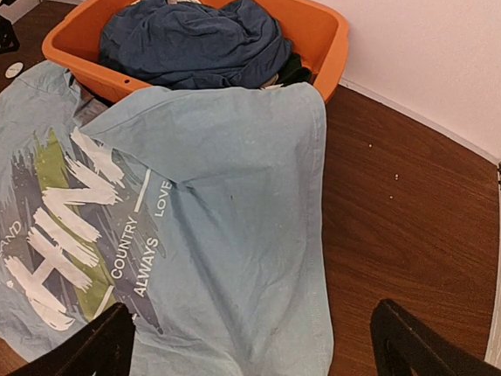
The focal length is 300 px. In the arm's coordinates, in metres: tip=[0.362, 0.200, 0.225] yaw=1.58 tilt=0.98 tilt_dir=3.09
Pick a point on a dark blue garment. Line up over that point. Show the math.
Dark blue garment: pixel (182, 45)
Going straight down, the gripper lands at: (235, 328)
Offset right in the picture ≈ -0.077 m
Offset up in the picture ≈ 0.333 m
Picture right, in the arm's axes = (cos(yaw), sin(yaw)) = (cos(1.58), sin(1.58)) = (-0.009, 1.000)
Picture up, in the arm's axes = (-sin(yaw), cos(yaw)) = (-1.000, -0.009)
Move = offset right × picture right + offset up × picture up = -0.077 × (-0.009, 1.000) + 0.333 × (-1.000, -0.009) = (-0.332, -0.080) m
New position = tip + move = (0.362, 0.200) + (-0.332, -0.080) = (0.030, 0.120) m
Distance to move = √((-0.332)² + (-0.080)²) = 0.342 m
Already lined up (within 0.02 m)? 0.342 ≥ 0.02, so no
